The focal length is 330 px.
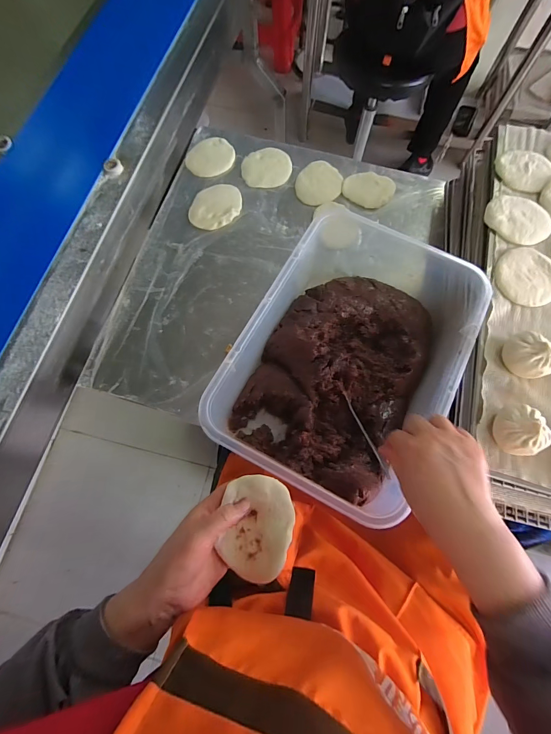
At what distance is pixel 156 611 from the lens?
0.29m

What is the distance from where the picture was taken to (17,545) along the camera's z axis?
118.6cm

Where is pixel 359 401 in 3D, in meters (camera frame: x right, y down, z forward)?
(0.125, 0.051, 0.484)

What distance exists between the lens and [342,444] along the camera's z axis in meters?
0.45

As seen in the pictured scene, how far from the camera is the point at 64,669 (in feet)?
0.91

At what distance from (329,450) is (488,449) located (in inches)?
7.63

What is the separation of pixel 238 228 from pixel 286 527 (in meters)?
0.53

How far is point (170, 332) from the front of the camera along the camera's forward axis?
56.4 cm

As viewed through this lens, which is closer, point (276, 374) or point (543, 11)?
point (276, 374)

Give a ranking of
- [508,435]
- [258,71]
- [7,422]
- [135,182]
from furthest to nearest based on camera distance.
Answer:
1. [258,71]
2. [135,182]
3. [7,422]
4. [508,435]

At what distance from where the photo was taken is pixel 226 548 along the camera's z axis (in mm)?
344

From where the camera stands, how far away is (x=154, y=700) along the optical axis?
211 mm

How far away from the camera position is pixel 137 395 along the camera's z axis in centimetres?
53.1

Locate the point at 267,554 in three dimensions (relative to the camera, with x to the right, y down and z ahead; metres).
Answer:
(-0.008, 0.185, 0.322)

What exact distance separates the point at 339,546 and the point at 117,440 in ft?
3.82

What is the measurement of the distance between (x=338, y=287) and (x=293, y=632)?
0.45 meters

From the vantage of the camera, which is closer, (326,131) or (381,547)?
(381,547)

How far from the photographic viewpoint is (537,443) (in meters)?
0.37

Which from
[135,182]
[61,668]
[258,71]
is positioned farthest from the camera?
[258,71]

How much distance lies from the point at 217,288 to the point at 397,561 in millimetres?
544

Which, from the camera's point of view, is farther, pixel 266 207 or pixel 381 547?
pixel 266 207

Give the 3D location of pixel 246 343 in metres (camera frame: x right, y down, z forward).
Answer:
(-0.039, -0.031, 0.431)

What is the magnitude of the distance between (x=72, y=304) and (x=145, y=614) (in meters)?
0.46
